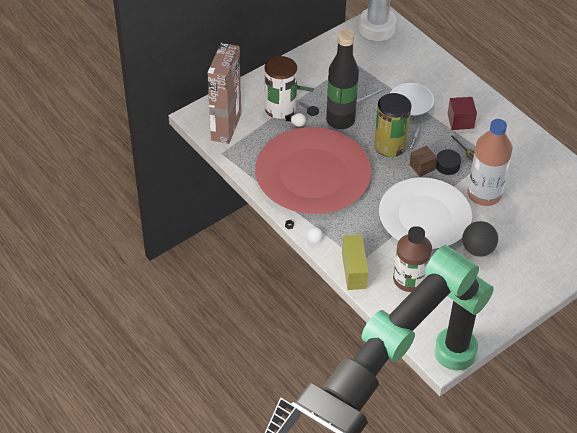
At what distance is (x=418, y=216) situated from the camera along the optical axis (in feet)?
7.709

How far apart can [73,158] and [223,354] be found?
0.754m

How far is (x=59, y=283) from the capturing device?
3022mm

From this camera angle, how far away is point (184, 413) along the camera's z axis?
2791mm

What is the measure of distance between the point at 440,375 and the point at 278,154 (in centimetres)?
58.4

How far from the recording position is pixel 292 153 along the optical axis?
245.1 centimetres

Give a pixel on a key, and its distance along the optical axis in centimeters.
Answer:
[310, 109], 253.1 centimeters

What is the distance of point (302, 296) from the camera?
300.6 centimetres

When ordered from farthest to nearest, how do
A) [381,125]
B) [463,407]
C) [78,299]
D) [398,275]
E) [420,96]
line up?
[78,299], [463,407], [420,96], [381,125], [398,275]

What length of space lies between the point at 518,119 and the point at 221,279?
894mm

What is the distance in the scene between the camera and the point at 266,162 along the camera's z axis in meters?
2.424

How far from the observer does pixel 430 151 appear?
7.917 ft

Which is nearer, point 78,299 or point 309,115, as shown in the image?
point 309,115

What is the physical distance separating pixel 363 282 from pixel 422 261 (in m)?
0.121

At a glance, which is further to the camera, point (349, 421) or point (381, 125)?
point (381, 125)

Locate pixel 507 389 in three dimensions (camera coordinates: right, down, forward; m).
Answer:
(0.509, 0.402, 2.843)

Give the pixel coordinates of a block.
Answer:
[461, 113]

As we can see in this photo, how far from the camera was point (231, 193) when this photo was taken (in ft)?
10.210

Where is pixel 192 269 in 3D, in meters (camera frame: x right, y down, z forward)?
(-0.239, 0.132, 3.054)
